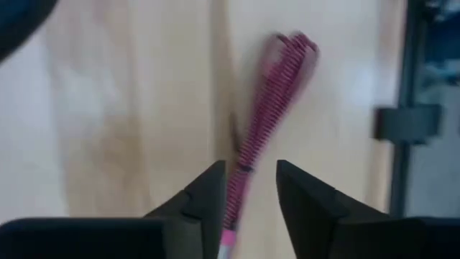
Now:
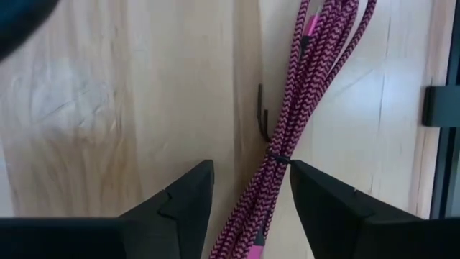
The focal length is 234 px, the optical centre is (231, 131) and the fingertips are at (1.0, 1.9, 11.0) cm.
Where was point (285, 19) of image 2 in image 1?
[250, 65]
